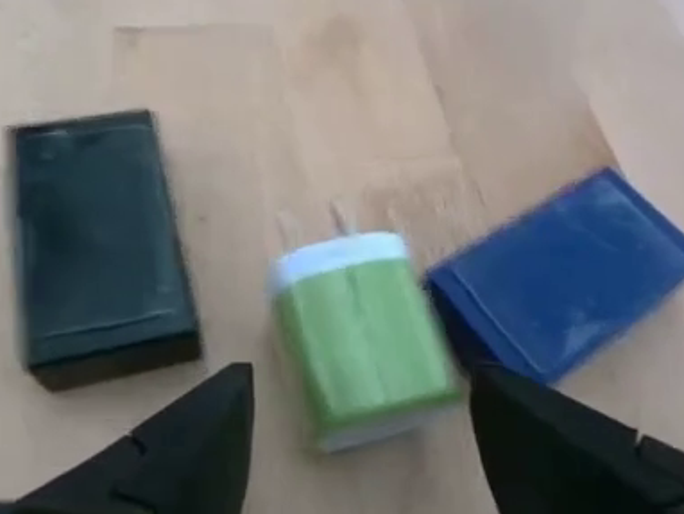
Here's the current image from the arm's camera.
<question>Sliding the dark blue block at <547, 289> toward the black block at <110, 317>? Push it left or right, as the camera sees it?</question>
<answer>left</answer>
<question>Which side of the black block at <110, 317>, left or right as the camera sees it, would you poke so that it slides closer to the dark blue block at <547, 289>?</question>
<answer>left</answer>
